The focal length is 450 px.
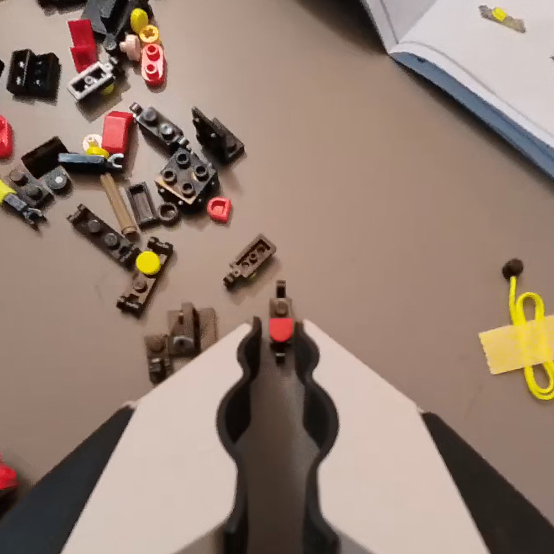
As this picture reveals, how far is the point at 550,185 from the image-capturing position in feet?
0.591

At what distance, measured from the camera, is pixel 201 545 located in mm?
61

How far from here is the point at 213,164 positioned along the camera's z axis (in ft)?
0.589

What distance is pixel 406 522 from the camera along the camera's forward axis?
0.064 m

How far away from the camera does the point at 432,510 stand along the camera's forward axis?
6.6 cm

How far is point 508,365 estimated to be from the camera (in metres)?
0.154

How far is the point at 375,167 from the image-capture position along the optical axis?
0.595ft

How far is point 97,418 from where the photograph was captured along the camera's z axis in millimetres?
146

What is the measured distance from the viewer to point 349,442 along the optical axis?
0.268 feet
